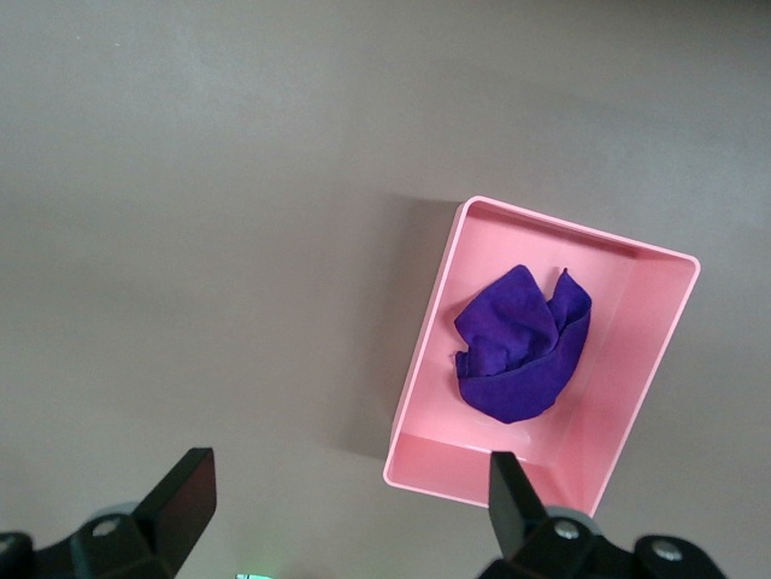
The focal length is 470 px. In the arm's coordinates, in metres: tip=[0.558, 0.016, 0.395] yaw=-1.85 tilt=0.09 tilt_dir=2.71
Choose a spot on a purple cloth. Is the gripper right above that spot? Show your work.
Purple cloth: pixel (525, 338)
Where the gripper would land: (380, 271)
Offset right in the image ≈ 0.170 m
Offset up in the image ≈ -0.077 m
Image right, in the arm's axes = (cos(yaw), sin(yaw)) = (cos(-1.85), sin(-1.85)) = (-0.276, -0.961)
Image up, in the arm's axes = (-sin(yaw), cos(yaw)) = (0.961, -0.276)
Move = offset right × image right + offset up × image up = 0.170 × (-0.276, -0.961) + (-0.077) × (0.961, -0.276) = (-0.121, -0.142) m
New position = tip + move = (0.558, 0.016) + (-0.121, -0.142) = (0.437, -0.126) m
Length of the move = √((-0.121)² + (-0.142)²) = 0.187 m
Lined up (within 0.02 m)? 0.187 ≥ 0.02, so no
